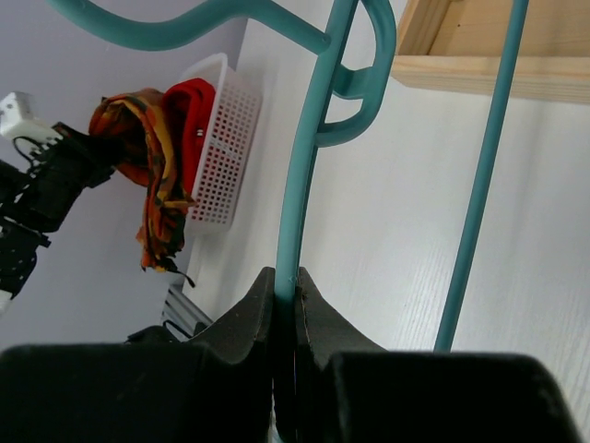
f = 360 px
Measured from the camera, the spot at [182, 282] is 85.1 centimetres away.
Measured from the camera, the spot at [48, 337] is 77.4 centimetres away.
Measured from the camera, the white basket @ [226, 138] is 64.6 centimetres away.
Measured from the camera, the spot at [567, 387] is 26.4 centimetres away.
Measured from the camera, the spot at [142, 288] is 87.8 centimetres away.
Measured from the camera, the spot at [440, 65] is 34.1 centimetres away.
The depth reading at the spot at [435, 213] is 37.3 centimetres.
